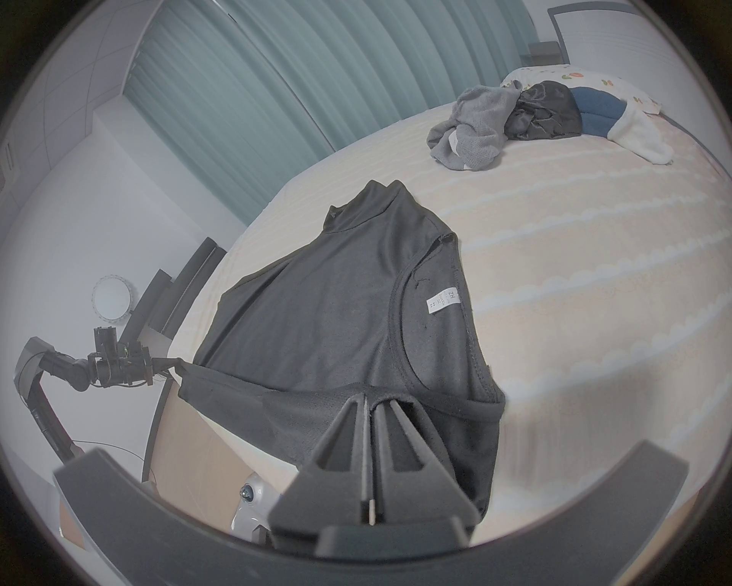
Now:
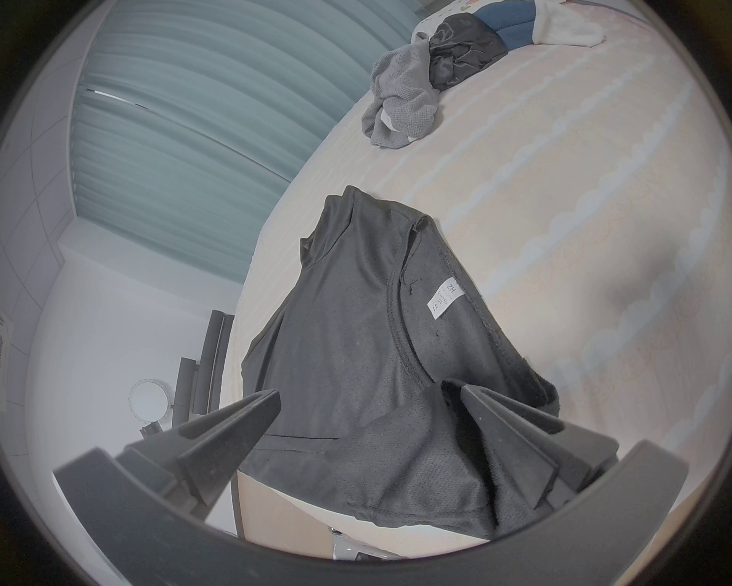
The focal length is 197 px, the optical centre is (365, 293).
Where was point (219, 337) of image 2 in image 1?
[202, 264]
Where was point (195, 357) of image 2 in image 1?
[172, 274]
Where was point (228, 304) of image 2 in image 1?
[224, 237]
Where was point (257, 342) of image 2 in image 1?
[248, 280]
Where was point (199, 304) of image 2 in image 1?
[196, 226]
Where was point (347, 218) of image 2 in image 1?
[384, 206]
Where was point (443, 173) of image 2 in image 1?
[480, 207]
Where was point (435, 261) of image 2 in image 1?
[446, 270]
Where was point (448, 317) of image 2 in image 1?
[440, 316]
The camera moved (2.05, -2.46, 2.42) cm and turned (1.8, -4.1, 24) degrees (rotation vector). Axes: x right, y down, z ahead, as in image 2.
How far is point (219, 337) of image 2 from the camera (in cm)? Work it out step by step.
Match in image 1: (202, 264)
Lens distortion: too large to triangulate
Estimated depth ≈ 193.3 cm
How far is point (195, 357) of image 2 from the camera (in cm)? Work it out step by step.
Match in image 1: (172, 274)
Lens distortion: too large to triangulate
Estimated depth ≈ 172.7 cm
